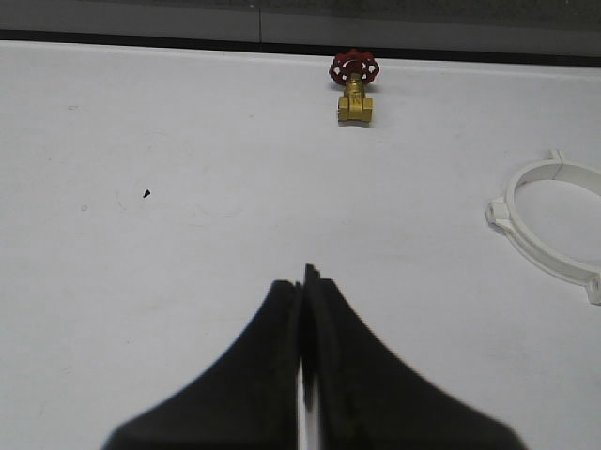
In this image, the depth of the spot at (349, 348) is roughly 8.4cm.
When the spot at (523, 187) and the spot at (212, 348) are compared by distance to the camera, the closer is the spot at (212, 348).
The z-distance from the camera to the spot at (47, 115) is 47.2cm.
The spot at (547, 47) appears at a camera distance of 54.1cm.
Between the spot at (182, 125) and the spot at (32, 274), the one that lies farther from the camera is the spot at (182, 125).
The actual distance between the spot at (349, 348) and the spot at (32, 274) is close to 34.6cm.
